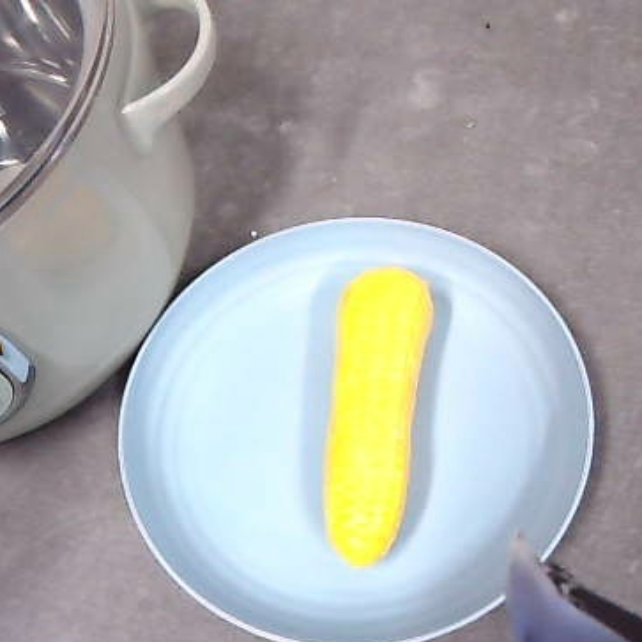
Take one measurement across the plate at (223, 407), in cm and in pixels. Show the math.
Real size: about 20.0 cm
Opposite edges: (119, 435), (595, 435)
Size in pixels = 595 - 119 = 476 px
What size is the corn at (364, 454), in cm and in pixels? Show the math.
Real size: about 13.0 cm
Opposite edges: (349, 564), (391, 268)
Size in pixels = sqrt((391 - 349)^2 + (564 - 268)^2) = 299 px
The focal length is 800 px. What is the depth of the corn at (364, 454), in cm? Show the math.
Distance = focal length * real size / size in pixels = 800 * 13.0 / 299 = 34.8 cm
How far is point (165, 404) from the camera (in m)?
0.378
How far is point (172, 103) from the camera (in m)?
0.309
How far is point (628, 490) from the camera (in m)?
0.328
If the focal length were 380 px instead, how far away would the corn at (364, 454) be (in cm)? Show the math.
Distance = focal length * real size / size in pixels = 380 * 13.0 / 299 = 16.5 cm
